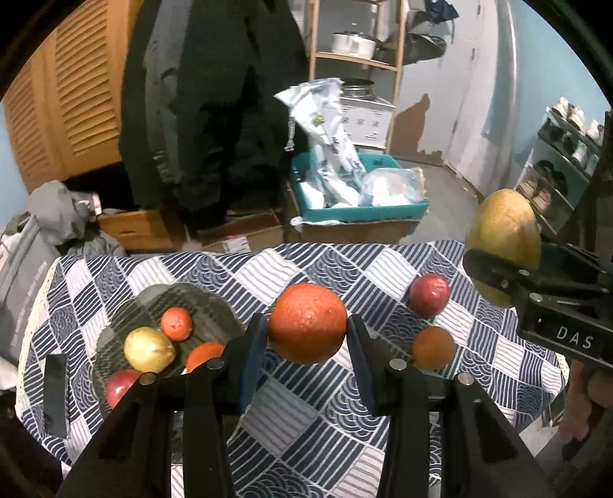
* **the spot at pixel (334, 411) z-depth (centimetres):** 23.3
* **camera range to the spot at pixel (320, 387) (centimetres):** 25.1
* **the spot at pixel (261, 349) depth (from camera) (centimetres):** 9.8
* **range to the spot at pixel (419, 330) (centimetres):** 33.0
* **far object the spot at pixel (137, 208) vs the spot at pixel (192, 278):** spot at pixel (137, 208)
